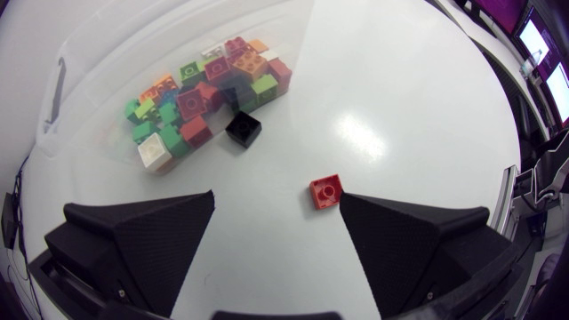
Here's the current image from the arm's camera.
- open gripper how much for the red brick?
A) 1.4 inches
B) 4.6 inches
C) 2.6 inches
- A
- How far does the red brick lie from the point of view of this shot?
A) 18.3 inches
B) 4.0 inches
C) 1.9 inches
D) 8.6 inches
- D
